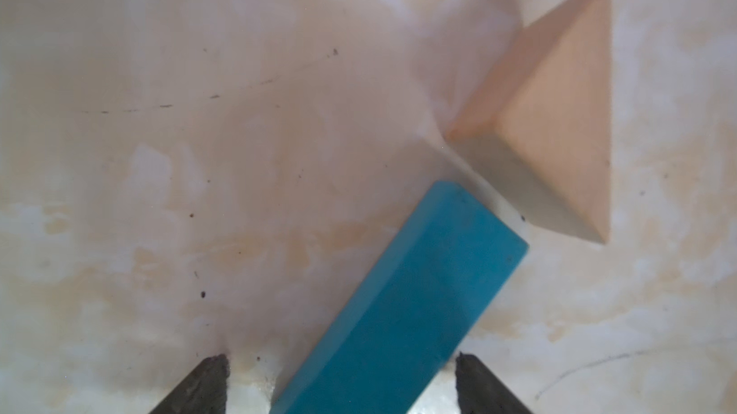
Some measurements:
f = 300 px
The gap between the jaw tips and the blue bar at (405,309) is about 3 centimetres.
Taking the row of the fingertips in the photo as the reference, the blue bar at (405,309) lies above it.
